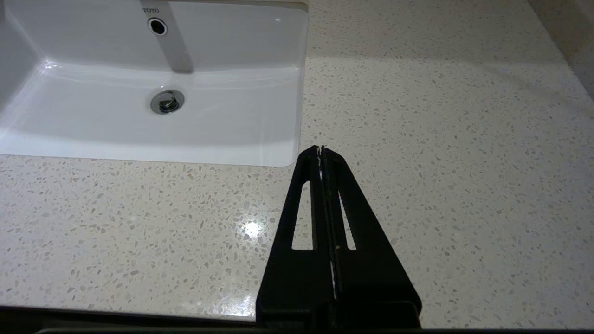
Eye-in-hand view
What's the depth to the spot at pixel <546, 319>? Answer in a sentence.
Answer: Looking through the camera, the spot at pixel <546, 319> is about 20.5 cm away.
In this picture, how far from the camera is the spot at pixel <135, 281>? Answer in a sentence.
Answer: The spot at pixel <135, 281> is at a depth of 22.0 cm.
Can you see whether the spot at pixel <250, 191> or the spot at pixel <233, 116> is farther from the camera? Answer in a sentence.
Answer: Checking the spot at pixel <250, 191> against the spot at pixel <233, 116>, the farther from the camera turns out to be the spot at pixel <233, 116>.
